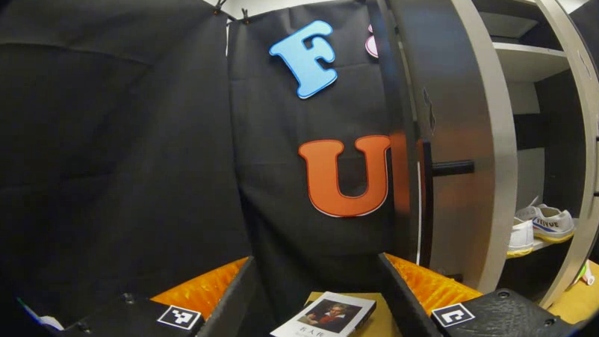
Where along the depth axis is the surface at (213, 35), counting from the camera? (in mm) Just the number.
760

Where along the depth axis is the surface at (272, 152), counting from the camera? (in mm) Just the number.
867

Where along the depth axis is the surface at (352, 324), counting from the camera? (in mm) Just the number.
489

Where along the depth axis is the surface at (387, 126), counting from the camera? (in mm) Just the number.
763

